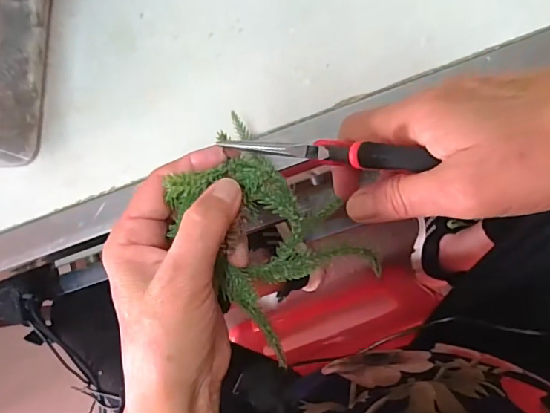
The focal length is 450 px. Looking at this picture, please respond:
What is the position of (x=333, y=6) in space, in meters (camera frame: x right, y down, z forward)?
(0.041, -0.145, 0.339)

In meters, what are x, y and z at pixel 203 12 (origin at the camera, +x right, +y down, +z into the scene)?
(-0.056, -0.148, 0.345)

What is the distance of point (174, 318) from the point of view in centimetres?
19.3

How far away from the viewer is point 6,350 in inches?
44.95

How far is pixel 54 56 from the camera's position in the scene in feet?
1.135

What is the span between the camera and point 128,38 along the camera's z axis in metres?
0.345

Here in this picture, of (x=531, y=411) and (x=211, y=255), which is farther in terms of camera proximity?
(x=531, y=411)

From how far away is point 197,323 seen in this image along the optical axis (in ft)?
0.652

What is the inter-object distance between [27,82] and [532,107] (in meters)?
0.318

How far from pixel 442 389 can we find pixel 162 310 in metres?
0.211

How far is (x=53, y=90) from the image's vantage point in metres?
0.343

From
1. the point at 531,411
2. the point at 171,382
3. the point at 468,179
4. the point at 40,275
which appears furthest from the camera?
the point at 40,275

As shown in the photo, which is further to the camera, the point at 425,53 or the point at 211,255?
the point at 425,53

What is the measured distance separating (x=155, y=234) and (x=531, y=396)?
27.9 centimetres

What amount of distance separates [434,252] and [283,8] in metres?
0.650

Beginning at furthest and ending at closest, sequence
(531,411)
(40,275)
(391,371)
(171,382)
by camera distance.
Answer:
(40,275) > (391,371) > (531,411) > (171,382)

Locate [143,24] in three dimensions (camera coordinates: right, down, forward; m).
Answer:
(-0.104, -0.142, 0.345)

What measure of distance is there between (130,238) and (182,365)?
66 mm

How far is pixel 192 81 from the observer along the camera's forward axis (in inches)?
13.31

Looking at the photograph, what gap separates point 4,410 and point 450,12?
55.26 inches

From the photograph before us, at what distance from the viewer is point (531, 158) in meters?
0.168

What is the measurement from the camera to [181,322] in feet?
0.638
